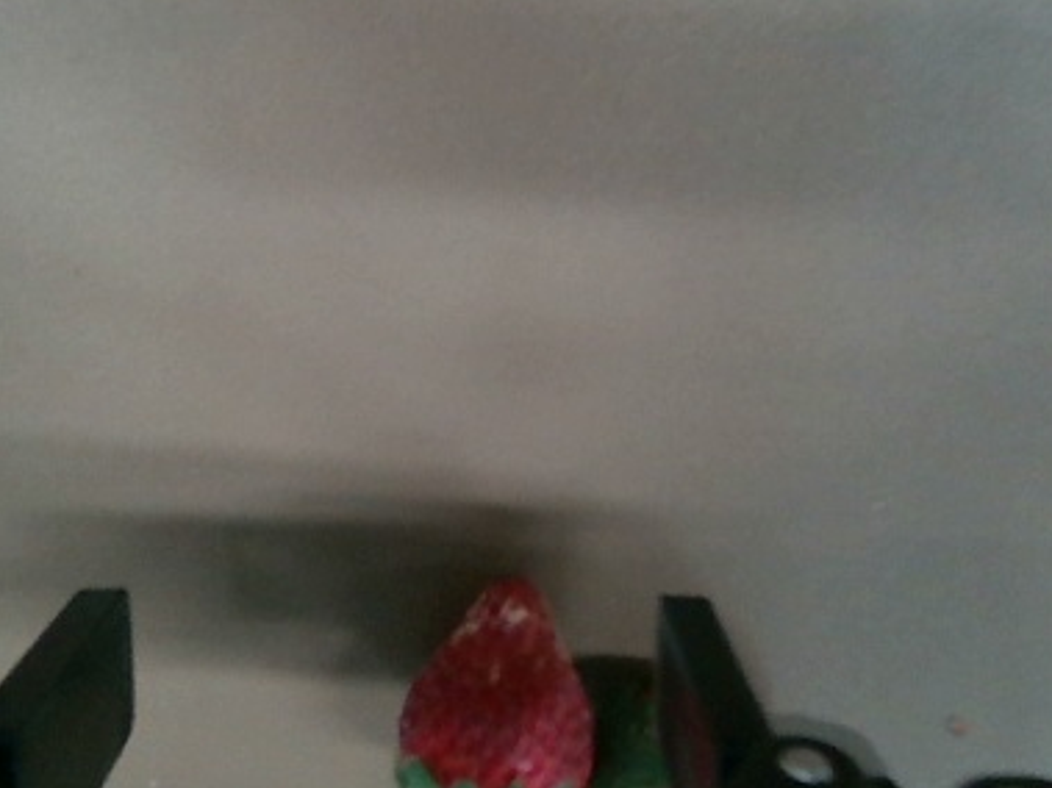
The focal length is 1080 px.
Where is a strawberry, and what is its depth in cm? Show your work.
Pixel: (495, 722)
Edge pixels: (407, 703), (592, 714)
Apparent span = sqrt((592 - 407)^2 + (714 - 703)^2) = 185 px
True span: about 2.9 cm
Distance from the camera = focal length * true span / apparent span = 1080 * 2.9 / 185 = 16.9 cm
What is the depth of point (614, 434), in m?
0.169
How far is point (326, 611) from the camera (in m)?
0.177
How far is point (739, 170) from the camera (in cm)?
15.5
